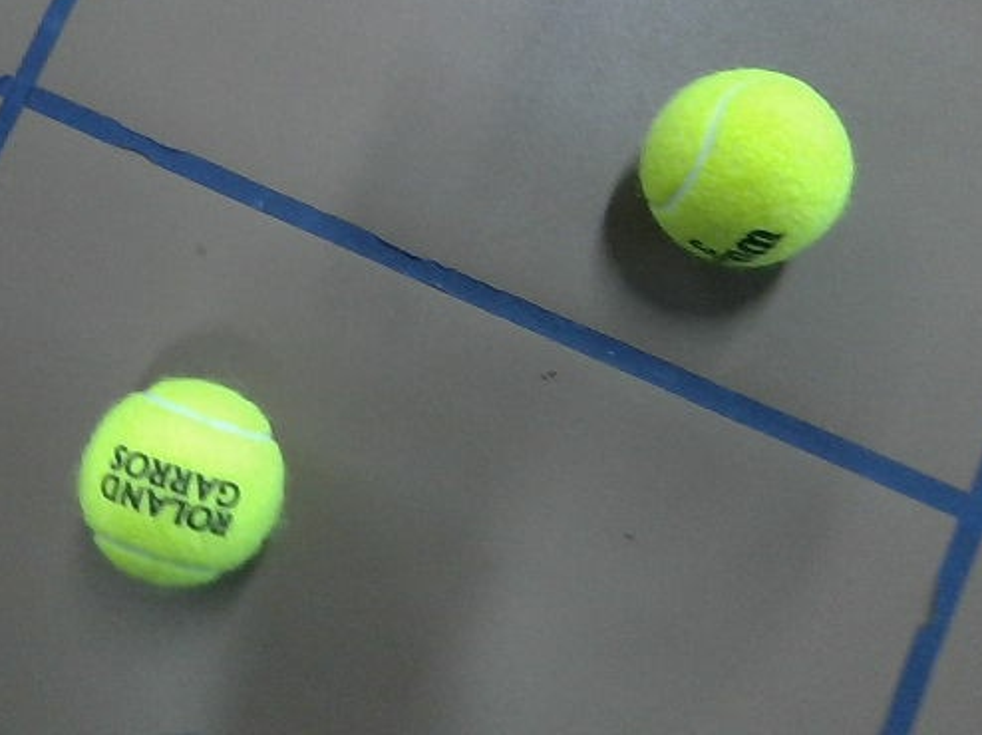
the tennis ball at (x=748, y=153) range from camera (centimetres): 29.1
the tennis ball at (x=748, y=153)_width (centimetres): 6.5
